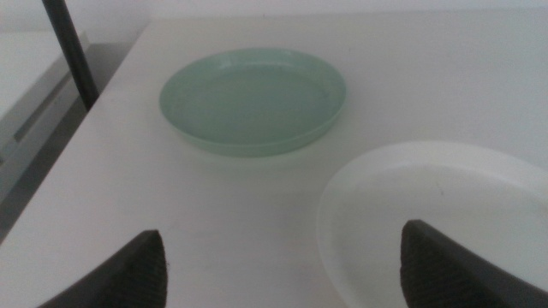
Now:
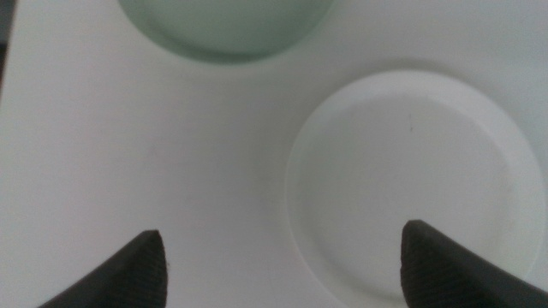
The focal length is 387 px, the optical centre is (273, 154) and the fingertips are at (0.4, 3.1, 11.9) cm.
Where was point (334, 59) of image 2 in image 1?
[351, 148]
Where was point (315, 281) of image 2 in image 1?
out of view
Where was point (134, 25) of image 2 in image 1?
[175, 135]
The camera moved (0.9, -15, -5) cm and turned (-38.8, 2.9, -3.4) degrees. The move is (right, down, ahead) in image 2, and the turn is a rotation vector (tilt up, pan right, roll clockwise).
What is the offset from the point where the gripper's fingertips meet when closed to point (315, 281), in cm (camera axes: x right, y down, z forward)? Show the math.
Same point in image 1: out of view, so can't triangulate
Estimated depth ≈ 28.5 cm
Right of the camera = (x - centre x) * depth / focal length = (315 - 273) * 28.5 / 387 = 3.1 cm
Down from the camera = (y - centre y) * depth / focal length = (281 - 154) * 28.5 / 387 = 9.4 cm
Offset = (right, down, depth) - fingertips = (3.1, 9.4, 28.5) - (0.4, 3.1, 11.9) = (2.7, 6.3, 16.6) cm
Between the fingers? no
